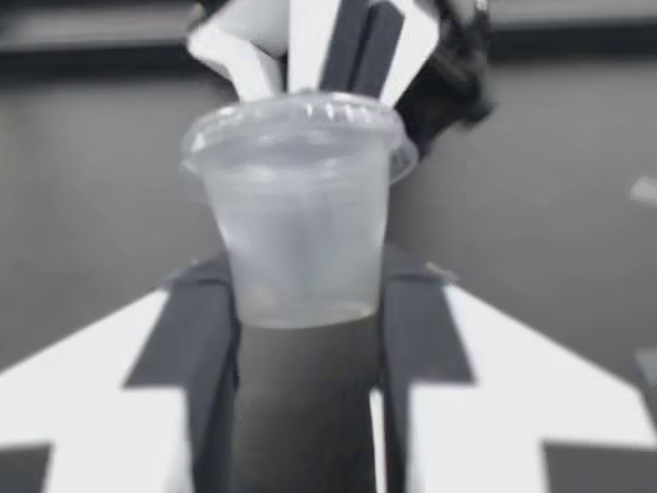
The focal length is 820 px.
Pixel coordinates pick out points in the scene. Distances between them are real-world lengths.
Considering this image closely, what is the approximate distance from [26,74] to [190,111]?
155 millimetres

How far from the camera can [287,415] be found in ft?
0.971

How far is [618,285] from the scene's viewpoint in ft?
1.190

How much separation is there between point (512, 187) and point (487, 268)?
0.079 m

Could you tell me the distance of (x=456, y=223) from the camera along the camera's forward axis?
1.346 ft

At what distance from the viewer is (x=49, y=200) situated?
443 millimetres

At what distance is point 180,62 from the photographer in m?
0.602

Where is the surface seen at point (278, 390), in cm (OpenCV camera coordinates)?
(-1.9, 5.5, 30.8)

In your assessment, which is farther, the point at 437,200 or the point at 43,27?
the point at 43,27

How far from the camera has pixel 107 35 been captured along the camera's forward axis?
624mm

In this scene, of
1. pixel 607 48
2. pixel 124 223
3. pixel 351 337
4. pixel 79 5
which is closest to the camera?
pixel 351 337

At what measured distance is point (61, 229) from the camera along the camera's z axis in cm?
41.6

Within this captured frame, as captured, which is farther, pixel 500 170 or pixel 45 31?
pixel 45 31

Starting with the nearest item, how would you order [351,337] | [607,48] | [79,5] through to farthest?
[351,337] < [607,48] < [79,5]

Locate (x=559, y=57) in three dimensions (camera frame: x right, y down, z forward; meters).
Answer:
(0.161, -0.132, 0.583)

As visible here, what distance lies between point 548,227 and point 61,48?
0.385 m

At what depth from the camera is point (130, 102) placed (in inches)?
21.89

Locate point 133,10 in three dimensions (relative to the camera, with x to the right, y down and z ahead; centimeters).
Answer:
(-17.0, -20.6, 71.9)

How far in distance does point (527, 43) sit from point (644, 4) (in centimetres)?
13.7

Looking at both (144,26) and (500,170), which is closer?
(500,170)

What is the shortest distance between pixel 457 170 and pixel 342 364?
0.174 meters

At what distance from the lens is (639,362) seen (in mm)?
318

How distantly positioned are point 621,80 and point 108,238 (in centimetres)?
34.9
